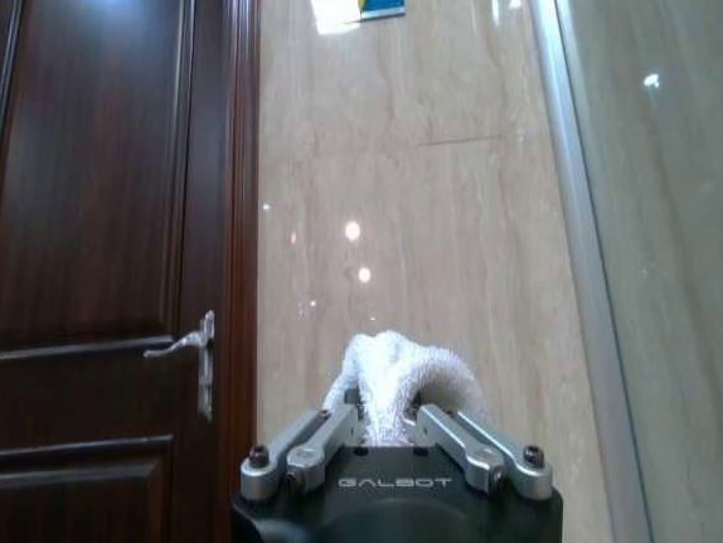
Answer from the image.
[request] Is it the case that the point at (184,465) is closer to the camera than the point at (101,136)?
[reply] Yep
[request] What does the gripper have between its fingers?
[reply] A fluffy white cloth
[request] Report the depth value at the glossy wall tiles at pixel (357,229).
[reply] 69.1 cm
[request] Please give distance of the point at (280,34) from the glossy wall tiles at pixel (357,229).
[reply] 34.4 cm
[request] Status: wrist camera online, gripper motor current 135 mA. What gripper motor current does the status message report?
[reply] 135 mA
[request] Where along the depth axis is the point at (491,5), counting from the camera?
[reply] 76.8 cm
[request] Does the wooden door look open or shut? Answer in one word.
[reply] Shut
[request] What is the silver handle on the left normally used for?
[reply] It is used to open and close the door.
